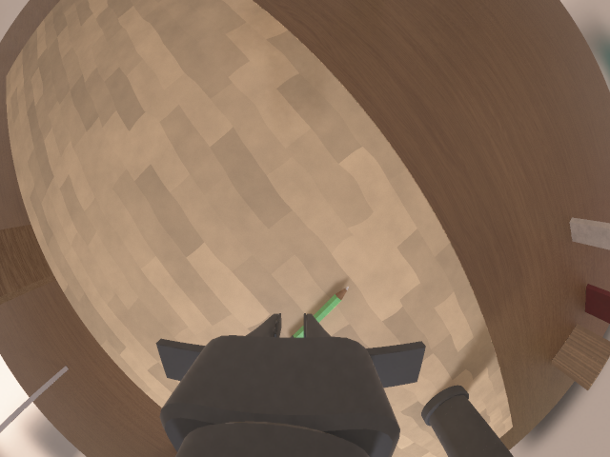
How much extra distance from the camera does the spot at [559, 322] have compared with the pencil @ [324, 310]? 842 millimetres
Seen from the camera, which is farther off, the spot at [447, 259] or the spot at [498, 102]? the spot at [498, 102]
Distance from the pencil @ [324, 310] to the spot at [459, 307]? 190 millimetres
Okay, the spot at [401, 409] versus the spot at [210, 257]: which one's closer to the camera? the spot at [210, 257]
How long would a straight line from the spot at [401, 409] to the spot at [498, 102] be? 1402 millimetres
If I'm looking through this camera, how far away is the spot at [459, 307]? 264 millimetres
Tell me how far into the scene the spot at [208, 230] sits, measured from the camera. 237 millimetres
